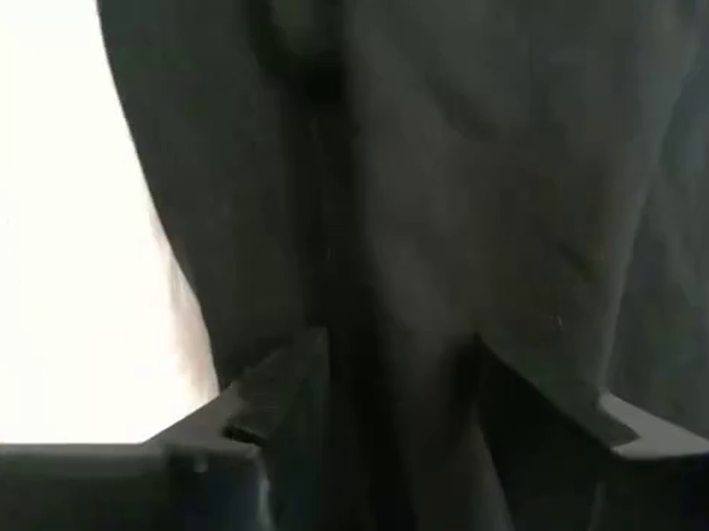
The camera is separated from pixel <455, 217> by 114 millimetres.
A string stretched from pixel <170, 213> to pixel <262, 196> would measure 21 millimetres.
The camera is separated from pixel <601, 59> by 123 millimetres.
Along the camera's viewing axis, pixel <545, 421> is 76 millimetres out.
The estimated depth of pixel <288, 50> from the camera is 104 millimetres.
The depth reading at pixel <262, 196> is 108 millimetres.
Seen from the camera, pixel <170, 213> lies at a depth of 108 millimetres.
